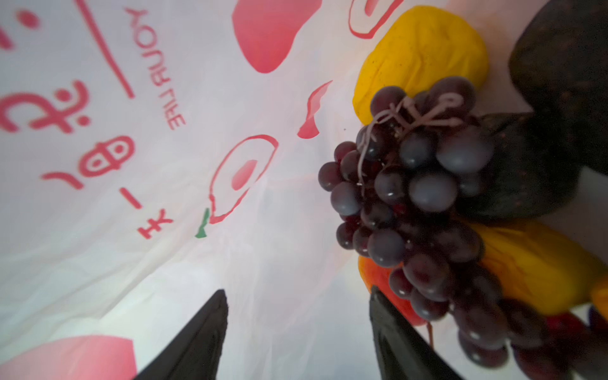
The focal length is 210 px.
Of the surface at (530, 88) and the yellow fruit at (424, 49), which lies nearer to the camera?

The surface at (530, 88)

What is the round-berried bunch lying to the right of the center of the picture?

It is a bunch of dark purple grapes.

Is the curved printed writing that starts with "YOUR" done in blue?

No, it's pinkish red.

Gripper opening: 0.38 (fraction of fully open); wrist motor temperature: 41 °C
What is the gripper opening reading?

0.38 of fully open

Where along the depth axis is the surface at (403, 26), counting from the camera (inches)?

About 4.8 inches

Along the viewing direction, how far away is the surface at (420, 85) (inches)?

About 4.8 inches

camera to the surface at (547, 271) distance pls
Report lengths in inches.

About 3.3 inches

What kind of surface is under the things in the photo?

A white sheet with red printed designs

